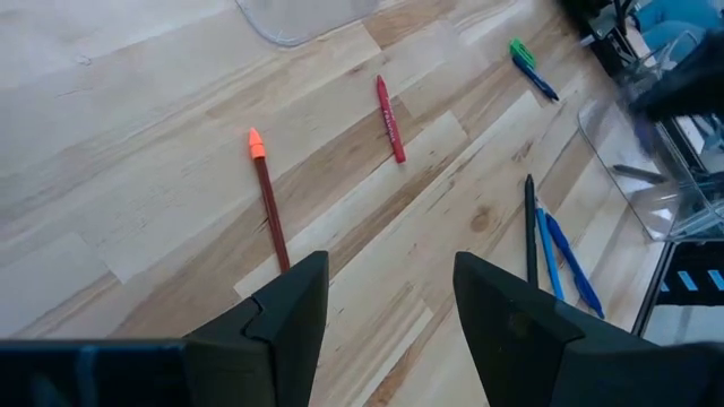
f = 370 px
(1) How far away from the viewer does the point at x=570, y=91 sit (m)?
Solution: 0.511 m
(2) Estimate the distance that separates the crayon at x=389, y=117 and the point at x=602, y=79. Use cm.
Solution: 41.9 cm
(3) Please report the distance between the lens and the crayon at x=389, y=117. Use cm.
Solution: 34.6 cm
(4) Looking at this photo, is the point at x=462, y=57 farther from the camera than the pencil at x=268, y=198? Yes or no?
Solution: Yes
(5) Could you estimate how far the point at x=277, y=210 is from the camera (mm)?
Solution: 279 mm
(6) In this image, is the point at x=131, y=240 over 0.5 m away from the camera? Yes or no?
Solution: No
